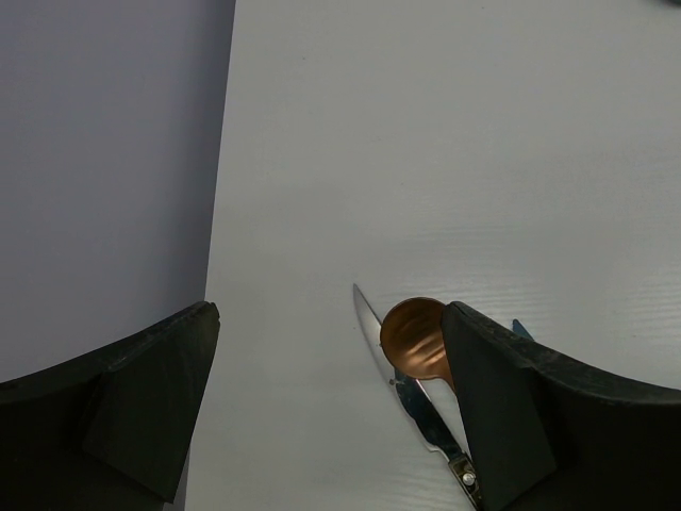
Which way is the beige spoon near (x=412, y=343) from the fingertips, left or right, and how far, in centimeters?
Right by 4.6 cm.
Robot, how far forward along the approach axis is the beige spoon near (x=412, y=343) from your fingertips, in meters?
0.033 m.
